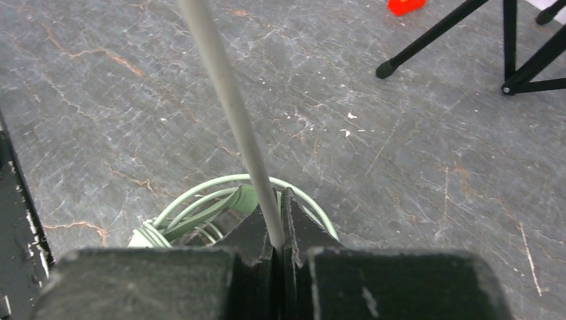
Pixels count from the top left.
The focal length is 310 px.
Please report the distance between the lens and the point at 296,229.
9.3 centimetres.

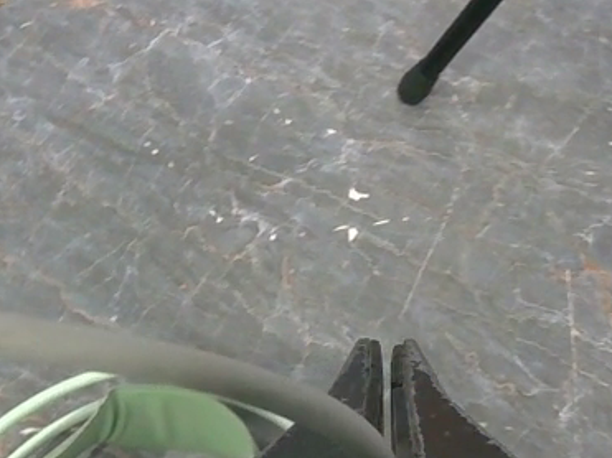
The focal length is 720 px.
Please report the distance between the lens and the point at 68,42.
47.2 centimetres.

